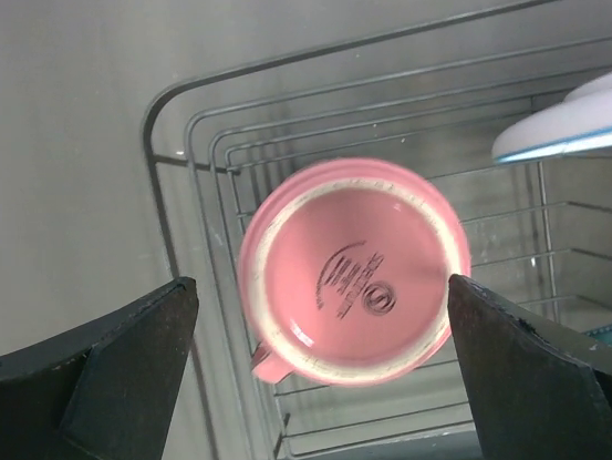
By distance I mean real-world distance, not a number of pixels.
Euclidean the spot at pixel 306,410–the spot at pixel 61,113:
0.262 m
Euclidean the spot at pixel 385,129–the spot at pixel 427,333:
0.165 m
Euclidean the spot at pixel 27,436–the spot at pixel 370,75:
0.264 m
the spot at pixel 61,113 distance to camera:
0.287 m
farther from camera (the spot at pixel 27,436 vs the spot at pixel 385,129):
the spot at pixel 385,129
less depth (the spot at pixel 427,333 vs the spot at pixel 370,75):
the spot at pixel 427,333
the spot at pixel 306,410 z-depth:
0.308 m
